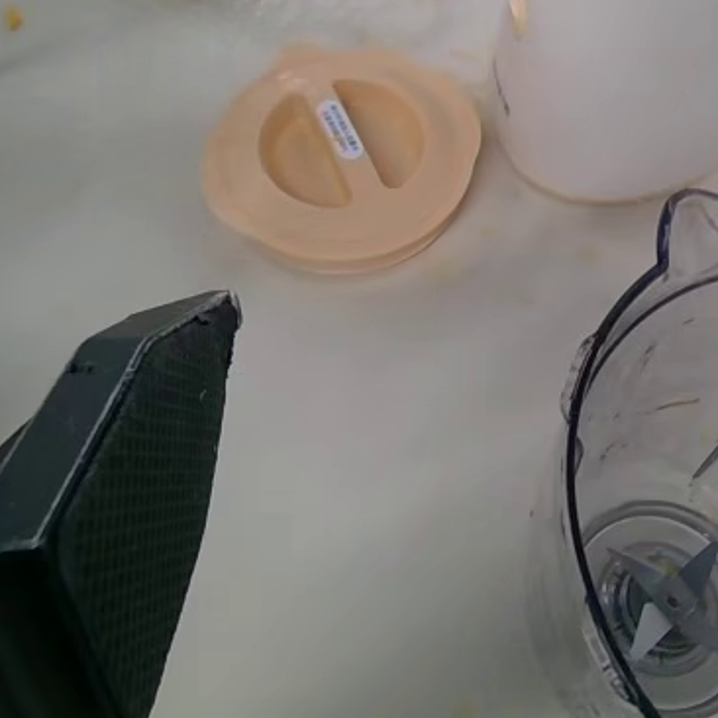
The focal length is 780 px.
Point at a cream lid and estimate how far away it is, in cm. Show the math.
Location: (342, 157)
Edge pixels: (236, 103), (453, 212)
Apparent span = sqrt((453 - 236)**2 + (212 - 103)**2) = 243 px
Actual span ~ 12.0 cm
Distance from the camera = focal length * actual span / apparent span = 780 * 12.0 / 243 = 38.5 cm
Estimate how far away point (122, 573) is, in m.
0.07
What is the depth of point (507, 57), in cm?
36.2
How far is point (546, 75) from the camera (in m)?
0.34
